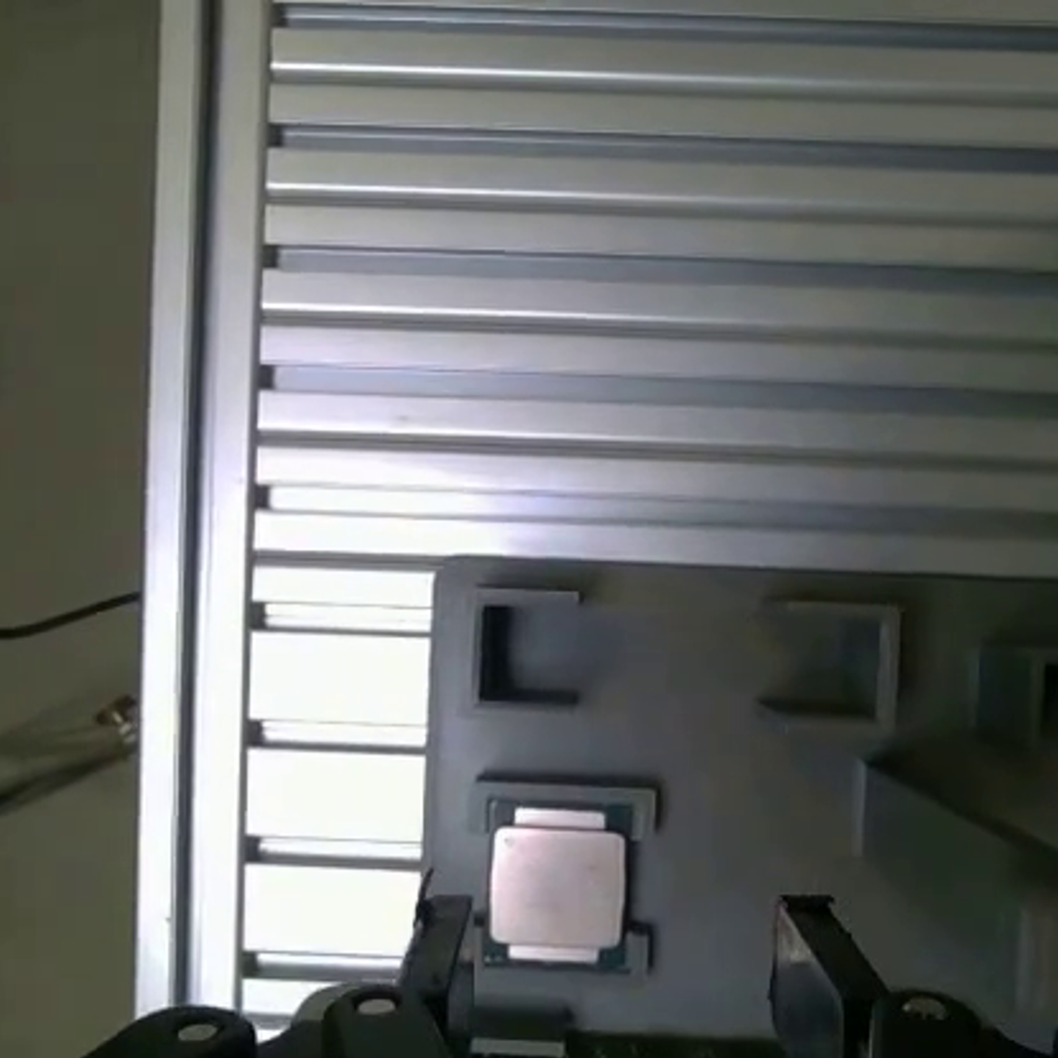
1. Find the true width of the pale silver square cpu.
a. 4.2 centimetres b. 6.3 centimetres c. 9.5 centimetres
a
